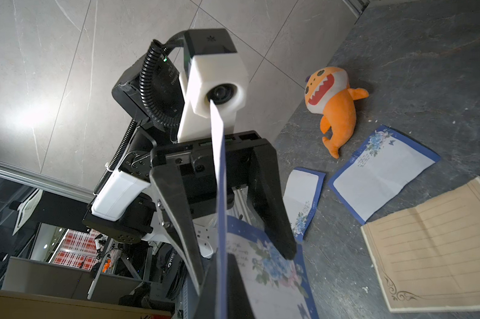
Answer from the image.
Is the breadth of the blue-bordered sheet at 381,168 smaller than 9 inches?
Yes.
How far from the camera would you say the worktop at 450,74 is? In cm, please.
It's roughly 37.0 centimetres from the lens.
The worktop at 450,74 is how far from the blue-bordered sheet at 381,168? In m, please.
Best guess: 0.194 metres.
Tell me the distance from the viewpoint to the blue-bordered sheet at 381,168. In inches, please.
Estimated at 16.1 inches.
